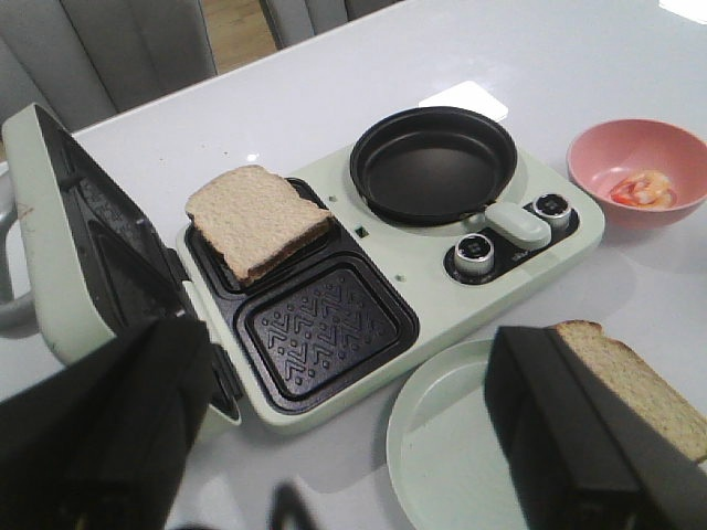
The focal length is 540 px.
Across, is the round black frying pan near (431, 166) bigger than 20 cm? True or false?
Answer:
False
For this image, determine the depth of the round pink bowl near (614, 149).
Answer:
58.1 cm
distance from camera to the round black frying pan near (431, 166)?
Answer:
57.0 cm
